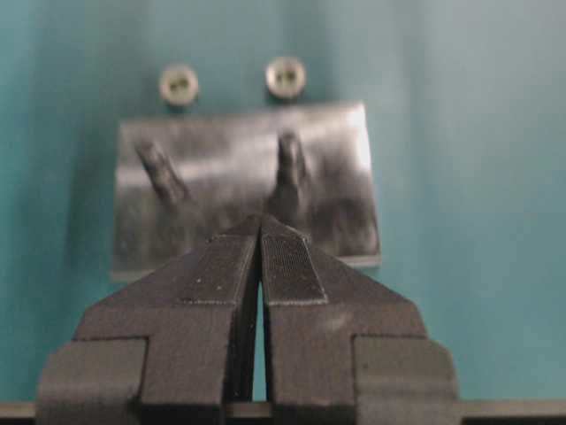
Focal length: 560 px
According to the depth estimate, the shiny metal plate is thirty-one centimetres from the camera.
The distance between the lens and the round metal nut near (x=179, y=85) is thirty-seven centimetres.
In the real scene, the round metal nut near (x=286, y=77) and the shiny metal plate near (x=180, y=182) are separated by eleven centimetres, point to point.
